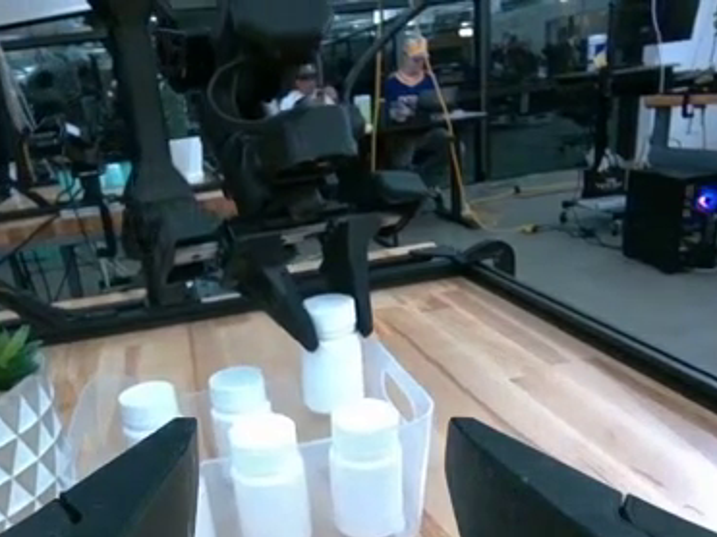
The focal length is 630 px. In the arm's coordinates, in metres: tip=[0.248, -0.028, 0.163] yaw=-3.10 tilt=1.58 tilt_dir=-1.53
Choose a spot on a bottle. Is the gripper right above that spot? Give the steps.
Bottle: at (333, 367)
Spot straight below the gripper: below the image
Offset right in the image ≈ 0.008 m
Offset up in the image ≈ 0.272 m
Image right, in the arm's axes = (cos(yaw), sin(yaw)) = (cos(-3.10), sin(-3.10)) = (-0.999, -0.042)
Image up, in the arm's axes = (-sin(yaw), cos(yaw)) = (0.042, -0.999)
Move = offset right · image right + offset up · image up = 0.008 · (-0.999, -0.042) + 0.272 · (0.042, -0.999) = (0.003, -0.272) m
Target = tip + move = (0.248, -0.028) + (0.003, -0.272) = (0.251, -0.300) m
Distance to move = √(0.003² + (-0.272)²) = 0.272 m
Lined up (within 0.02 m)? 0.272 ≥ 0.02, so no
